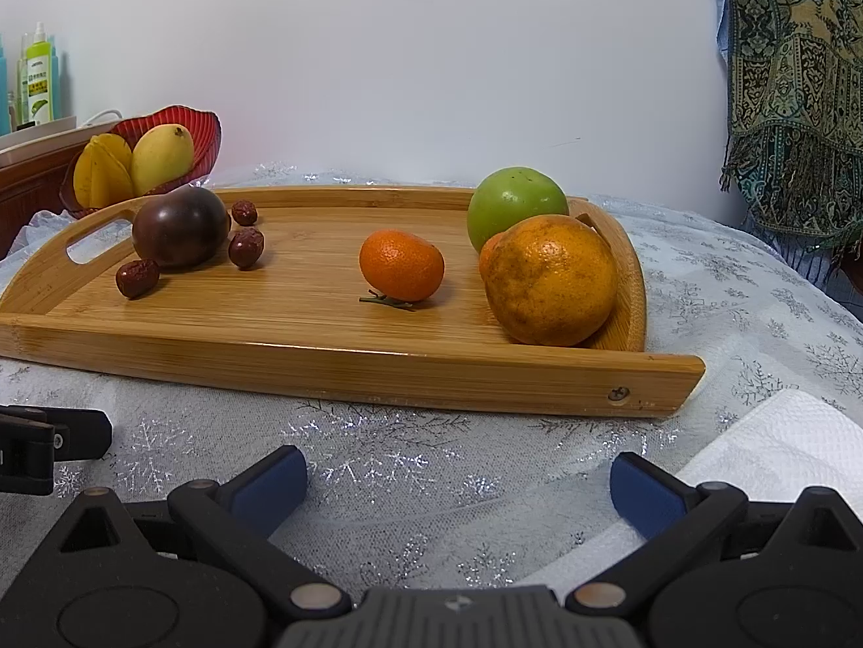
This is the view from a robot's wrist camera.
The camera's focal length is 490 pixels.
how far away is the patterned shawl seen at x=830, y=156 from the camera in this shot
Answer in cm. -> 49.1
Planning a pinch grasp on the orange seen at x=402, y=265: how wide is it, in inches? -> 1.6
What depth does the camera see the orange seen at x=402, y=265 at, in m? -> 0.216
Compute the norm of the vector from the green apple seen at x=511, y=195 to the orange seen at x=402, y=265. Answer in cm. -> 7.8
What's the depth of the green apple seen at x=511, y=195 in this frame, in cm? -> 25.2
